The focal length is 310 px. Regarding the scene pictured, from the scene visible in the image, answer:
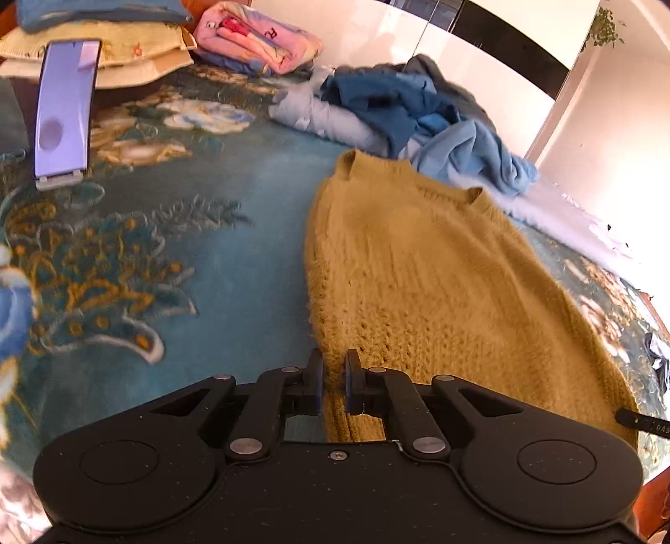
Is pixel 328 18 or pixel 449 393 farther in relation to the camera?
pixel 328 18

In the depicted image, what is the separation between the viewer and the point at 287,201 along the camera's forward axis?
1.148ft

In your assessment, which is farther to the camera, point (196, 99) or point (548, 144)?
point (548, 144)

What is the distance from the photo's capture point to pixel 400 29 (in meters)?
1.393

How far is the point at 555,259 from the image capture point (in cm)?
57.2

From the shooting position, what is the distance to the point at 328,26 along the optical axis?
1.394 meters

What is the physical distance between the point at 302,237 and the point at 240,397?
0.231 meters

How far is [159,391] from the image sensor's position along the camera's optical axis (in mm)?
146

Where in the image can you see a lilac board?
(65, 112)

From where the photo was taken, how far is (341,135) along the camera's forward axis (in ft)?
1.806

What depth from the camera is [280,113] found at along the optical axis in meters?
0.525

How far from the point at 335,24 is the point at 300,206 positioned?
1764 mm

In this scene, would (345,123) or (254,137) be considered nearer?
(254,137)

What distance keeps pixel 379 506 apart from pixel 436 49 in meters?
2.105

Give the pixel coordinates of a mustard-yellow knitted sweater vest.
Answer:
[435,275]

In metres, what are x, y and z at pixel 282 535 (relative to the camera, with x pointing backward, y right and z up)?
(-0.037, -0.009, -0.041)

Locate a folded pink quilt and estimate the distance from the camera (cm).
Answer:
(255, 37), 82.1 cm

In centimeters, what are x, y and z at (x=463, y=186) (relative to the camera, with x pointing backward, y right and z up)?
(-59.9, 26.0, 19.4)

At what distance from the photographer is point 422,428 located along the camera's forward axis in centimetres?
6.7

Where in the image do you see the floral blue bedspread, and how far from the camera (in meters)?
(235,268), 0.241 meters

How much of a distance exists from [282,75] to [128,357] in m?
1.194
